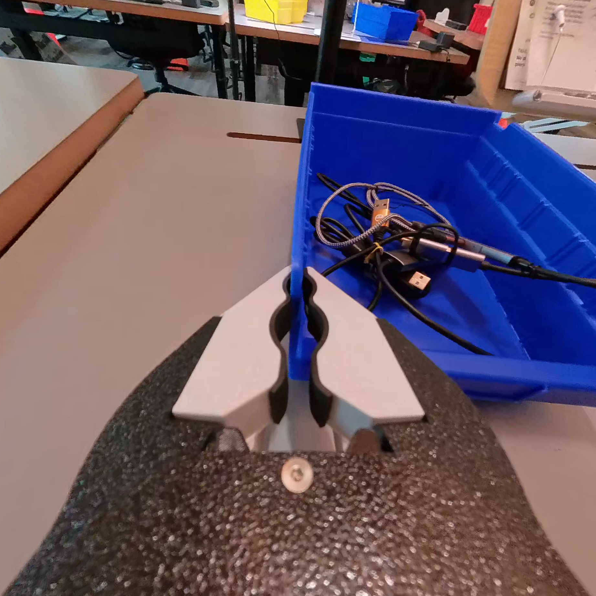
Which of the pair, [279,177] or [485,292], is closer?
[485,292]

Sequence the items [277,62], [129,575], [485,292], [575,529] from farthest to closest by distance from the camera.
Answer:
[277,62] > [485,292] > [575,529] > [129,575]

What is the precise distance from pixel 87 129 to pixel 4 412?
349 millimetres

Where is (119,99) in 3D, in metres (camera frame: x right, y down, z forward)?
(-0.276, -0.309, 0.404)

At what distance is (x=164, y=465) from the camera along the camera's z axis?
0.055 m

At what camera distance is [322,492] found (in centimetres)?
4.8

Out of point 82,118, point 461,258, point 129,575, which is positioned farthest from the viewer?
point 82,118

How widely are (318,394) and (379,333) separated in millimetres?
32

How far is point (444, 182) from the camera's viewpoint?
1.076ft

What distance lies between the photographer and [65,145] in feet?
0.979

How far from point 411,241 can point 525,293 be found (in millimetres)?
104

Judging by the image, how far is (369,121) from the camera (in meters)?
0.291

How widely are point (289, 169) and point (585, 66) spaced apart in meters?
0.416

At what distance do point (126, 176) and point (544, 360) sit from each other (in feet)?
1.487

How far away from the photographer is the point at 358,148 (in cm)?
31.0

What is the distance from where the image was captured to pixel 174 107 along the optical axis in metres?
0.458

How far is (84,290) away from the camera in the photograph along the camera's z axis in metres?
0.207

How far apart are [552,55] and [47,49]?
8.729 feet

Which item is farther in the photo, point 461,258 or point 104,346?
point 461,258

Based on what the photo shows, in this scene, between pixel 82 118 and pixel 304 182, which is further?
pixel 82 118

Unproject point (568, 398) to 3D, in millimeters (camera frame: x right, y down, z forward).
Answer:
(151, 56, 143)

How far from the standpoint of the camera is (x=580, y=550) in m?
0.138

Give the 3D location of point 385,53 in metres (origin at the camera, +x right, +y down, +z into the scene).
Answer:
(0.429, -1.195, 1.256)
